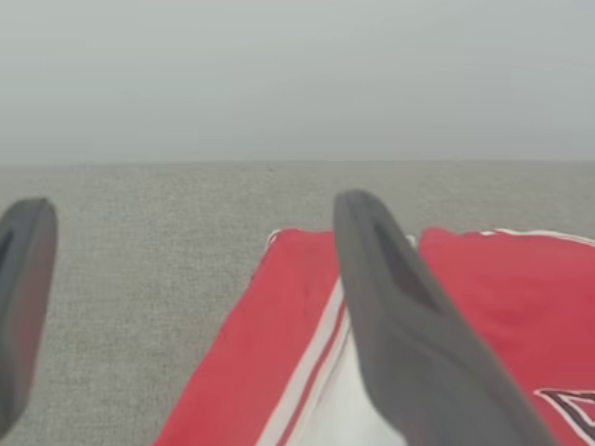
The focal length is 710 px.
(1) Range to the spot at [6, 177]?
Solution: It's roughly 16.7 inches from the lens.
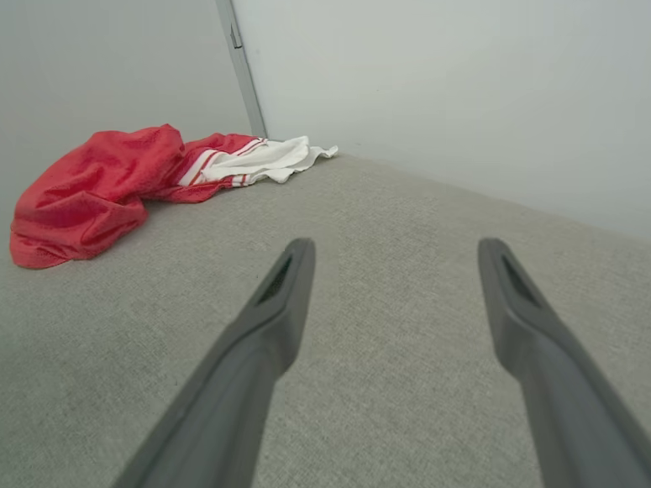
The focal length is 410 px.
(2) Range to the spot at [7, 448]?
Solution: It's roughly 10.6 inches from the lens.
